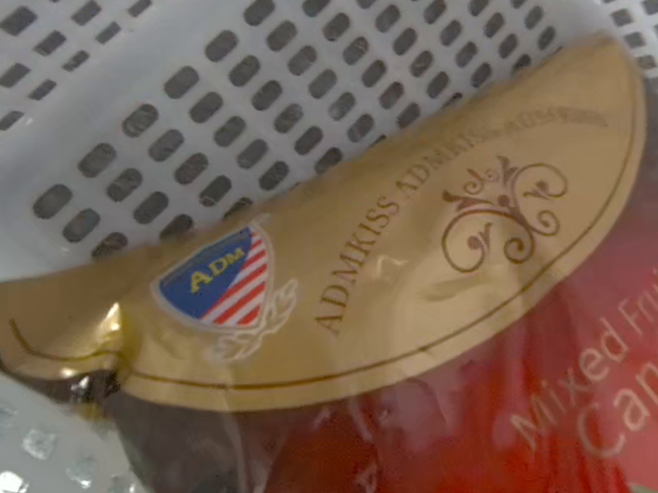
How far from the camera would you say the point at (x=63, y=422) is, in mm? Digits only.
193

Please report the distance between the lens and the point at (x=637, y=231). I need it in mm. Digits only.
134

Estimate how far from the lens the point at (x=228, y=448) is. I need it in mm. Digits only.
143

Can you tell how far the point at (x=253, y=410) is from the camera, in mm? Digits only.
142

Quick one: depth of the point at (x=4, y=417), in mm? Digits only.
189

